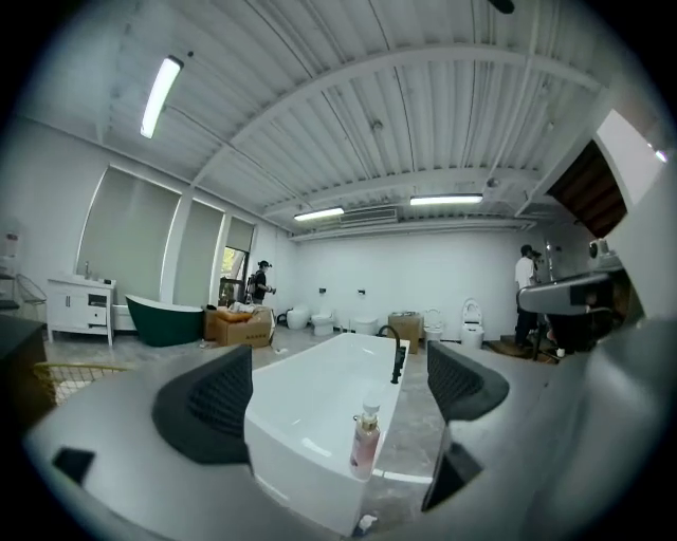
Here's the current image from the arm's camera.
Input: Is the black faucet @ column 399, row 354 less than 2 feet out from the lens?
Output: Nope
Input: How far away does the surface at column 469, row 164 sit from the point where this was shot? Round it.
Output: The depth is 5 feet.
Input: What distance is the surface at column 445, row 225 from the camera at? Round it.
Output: 10 feet from the camera.
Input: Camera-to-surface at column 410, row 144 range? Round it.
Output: Estimated at 5 feet.
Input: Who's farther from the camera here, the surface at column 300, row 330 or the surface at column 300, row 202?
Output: The surface at column 300, row 330 is the farther one.
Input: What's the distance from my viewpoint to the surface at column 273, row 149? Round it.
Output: 6 feet, roughly.
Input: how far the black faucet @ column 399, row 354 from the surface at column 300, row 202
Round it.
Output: Approximately 10 feet.
